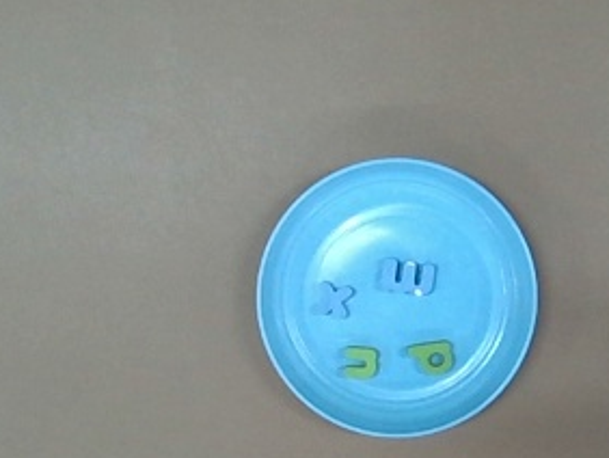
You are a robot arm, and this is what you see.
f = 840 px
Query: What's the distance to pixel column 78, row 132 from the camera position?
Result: 63.9 centimeters.
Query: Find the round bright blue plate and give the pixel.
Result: column 292, row 249
